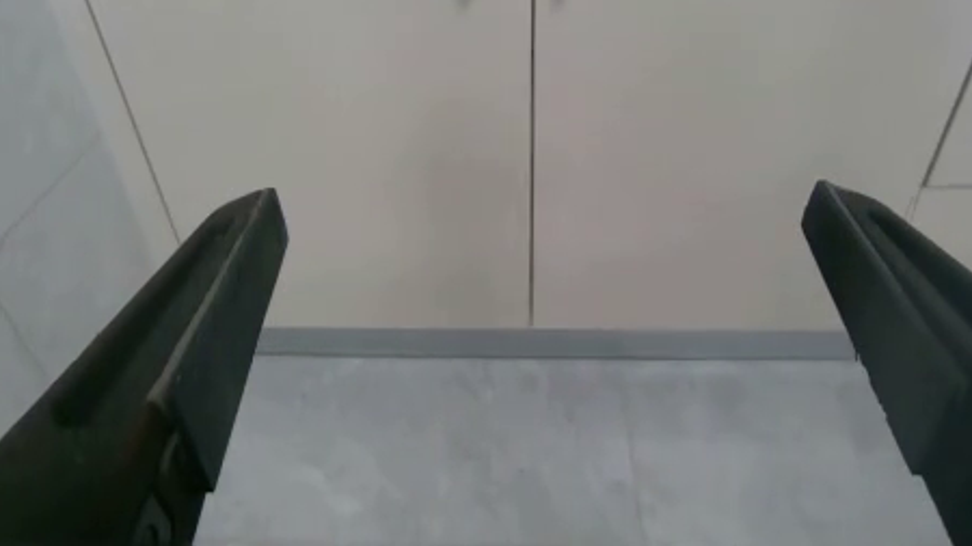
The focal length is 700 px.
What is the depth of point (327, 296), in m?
0.848
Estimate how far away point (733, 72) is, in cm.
65.4
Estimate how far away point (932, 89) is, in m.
0.656
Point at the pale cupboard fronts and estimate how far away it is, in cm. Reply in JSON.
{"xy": [716, 59], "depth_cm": 64.7}
